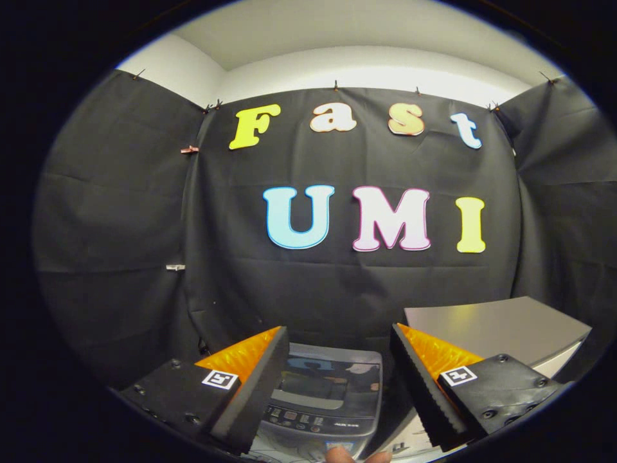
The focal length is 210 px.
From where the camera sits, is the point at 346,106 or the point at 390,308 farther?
the point at 346,106

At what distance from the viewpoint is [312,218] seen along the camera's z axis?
92.5 centimetres

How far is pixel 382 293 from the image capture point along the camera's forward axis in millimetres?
844

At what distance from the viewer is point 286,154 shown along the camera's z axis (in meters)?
0.978

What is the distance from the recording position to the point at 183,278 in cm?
96.9

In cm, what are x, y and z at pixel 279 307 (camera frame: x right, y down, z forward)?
(-14.2, 39.8, 90.9)

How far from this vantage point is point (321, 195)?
3.052ft

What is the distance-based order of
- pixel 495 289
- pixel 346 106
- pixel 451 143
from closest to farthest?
1. pixel 495 289
2. pixel 451 143
3. pixel 346 106

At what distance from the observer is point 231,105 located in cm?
108.9

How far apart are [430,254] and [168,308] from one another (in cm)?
132.7

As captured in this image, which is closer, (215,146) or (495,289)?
(495,289)

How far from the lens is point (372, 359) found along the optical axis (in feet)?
1.527

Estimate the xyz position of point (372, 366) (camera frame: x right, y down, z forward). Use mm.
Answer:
(158, 424, 441)

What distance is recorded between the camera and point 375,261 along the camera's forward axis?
863 millimetres

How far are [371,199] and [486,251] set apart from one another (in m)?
0.655

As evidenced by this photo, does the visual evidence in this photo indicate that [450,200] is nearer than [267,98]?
Yes

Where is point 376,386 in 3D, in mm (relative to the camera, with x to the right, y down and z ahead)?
(150, 445, 368)

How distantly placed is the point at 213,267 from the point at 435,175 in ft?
3.996

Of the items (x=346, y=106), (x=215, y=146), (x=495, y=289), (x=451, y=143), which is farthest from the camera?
(x=215, y=146)

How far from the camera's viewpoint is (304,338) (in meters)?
0.878

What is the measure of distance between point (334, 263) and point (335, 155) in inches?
22.57

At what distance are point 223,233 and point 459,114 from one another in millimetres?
1540

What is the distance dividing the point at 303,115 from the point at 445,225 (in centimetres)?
98.1
